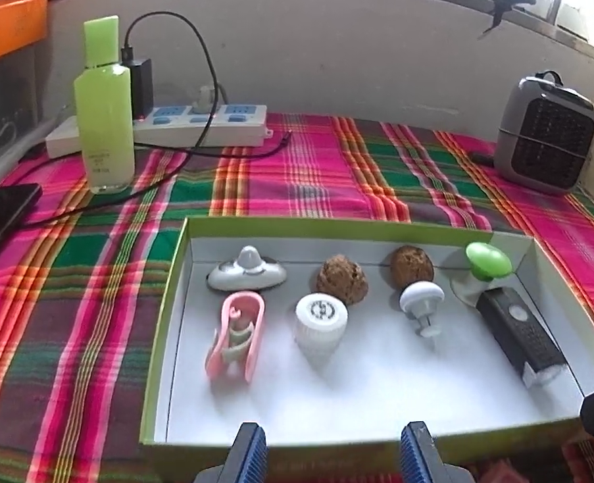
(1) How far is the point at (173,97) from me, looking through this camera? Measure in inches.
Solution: Around 22.5 inches.
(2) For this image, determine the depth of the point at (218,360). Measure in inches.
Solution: Estimated at 7.2 inches.
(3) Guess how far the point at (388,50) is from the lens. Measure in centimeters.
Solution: About 55.8 centimeters.
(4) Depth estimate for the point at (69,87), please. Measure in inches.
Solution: Roughly 21.0 inches from the viewpoint.
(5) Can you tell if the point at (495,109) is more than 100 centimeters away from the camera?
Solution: No.
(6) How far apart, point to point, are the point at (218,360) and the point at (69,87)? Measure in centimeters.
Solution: roughly 56.7 centimeters
